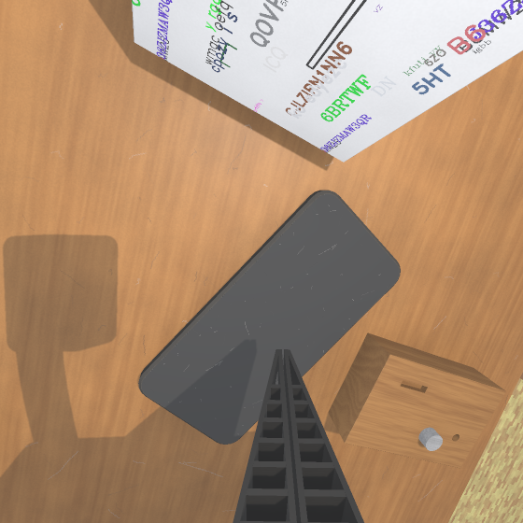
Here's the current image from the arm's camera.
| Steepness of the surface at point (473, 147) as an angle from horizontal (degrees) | 0° |
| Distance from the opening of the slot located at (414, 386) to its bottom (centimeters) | 0.4 cm |
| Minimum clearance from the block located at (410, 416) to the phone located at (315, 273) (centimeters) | 1.6 cm |
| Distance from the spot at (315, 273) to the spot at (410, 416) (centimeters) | 10.8 cm |
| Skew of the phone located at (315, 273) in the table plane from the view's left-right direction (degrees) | 45° |
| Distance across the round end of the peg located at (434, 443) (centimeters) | 1.1 cm |
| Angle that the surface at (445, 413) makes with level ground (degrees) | 0° |
